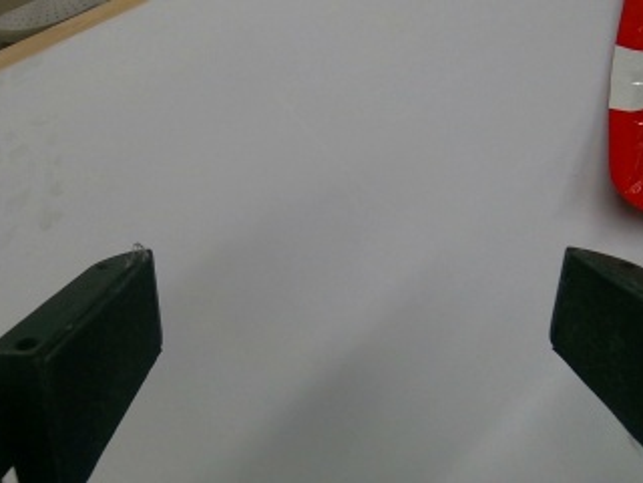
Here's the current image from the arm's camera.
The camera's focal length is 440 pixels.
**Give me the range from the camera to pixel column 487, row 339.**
About 156 millimetres.

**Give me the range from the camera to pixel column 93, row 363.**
About 68 millimetres.

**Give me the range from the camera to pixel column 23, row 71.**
About 310 millimetres.

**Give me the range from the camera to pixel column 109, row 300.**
About 74 millimetres.

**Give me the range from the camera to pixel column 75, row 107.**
About 274 millimetres.

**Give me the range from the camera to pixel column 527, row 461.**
About 132 millimetres.

